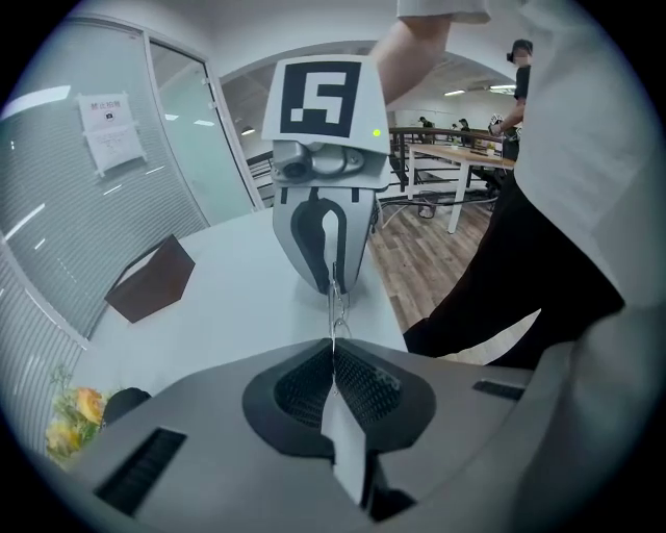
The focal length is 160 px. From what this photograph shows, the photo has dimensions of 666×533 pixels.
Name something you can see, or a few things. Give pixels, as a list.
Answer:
- brown box (152, 278)

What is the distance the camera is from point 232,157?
4.892 ft

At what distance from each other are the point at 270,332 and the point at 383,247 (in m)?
1.337

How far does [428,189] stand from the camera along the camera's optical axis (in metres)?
1.848

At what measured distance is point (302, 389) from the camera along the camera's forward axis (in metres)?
0.066

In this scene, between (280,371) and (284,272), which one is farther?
(284,272)

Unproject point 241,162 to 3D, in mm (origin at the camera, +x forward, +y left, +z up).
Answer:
(1621, 1126, 1266)

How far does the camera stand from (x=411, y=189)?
1886 mm

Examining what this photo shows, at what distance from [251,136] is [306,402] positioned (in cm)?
385.5

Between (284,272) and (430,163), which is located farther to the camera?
(430,163)

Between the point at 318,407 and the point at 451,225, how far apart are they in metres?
1.758

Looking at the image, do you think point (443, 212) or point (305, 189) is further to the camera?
point (443, 212)

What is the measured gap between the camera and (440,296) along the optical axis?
3.000 ft

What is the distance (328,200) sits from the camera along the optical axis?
0.130m

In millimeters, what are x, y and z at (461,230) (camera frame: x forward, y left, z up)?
(1339, -1353, 340)

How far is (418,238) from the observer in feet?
4.473

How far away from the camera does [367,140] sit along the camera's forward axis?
0.265 ft

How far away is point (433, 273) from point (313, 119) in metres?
1.262
